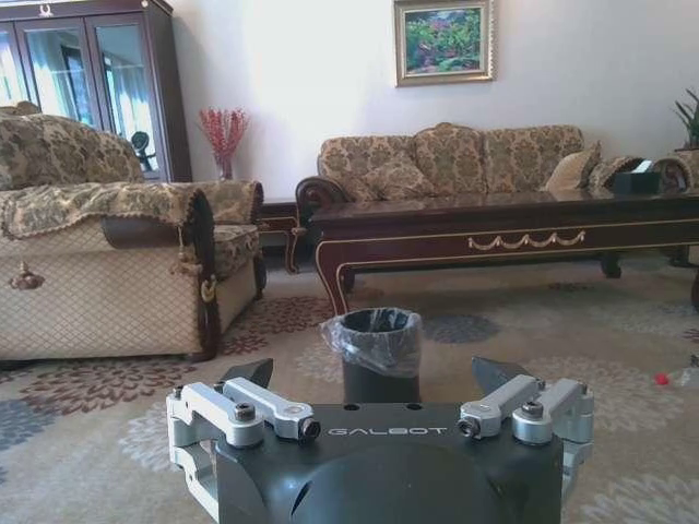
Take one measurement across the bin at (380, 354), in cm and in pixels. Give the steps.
Physical size ~ 21.3 cm
Edge pixels: (341, 355), (421, 354)
Apparent size = sqrt((421 - 341)**2 + (355 - 354)**2) = 80 px
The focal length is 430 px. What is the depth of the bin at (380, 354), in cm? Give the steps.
Distance from the camera = focal length * physical size / apparent size = 430 * 21.3 / 80 = 114.5 cm
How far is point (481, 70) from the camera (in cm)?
351.5
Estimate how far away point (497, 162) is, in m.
3.346
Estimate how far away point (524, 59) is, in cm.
349.2
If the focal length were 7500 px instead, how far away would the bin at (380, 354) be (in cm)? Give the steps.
Distance from the camera = focal length * physical size / apparent size = 7500 * 21.3 / 80 = 1996.9 cm
